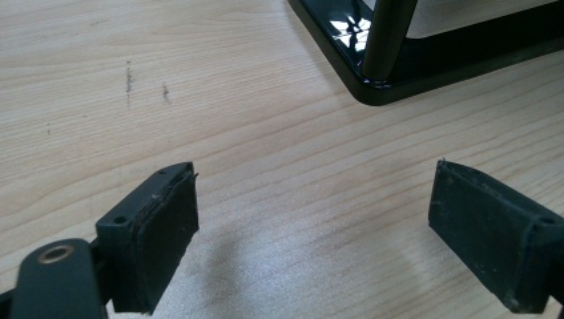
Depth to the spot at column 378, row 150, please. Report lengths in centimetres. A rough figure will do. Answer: It's roughly 14 cm from the lens.
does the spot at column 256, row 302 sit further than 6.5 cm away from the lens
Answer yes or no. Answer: yes
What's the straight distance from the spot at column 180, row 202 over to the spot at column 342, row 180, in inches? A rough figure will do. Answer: Somewhere around 3 in.
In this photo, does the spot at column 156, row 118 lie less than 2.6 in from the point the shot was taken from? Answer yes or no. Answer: no
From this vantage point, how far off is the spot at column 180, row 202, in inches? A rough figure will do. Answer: Close to 3 in.
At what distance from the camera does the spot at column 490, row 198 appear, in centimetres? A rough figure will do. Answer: About 7 cm from the camera.
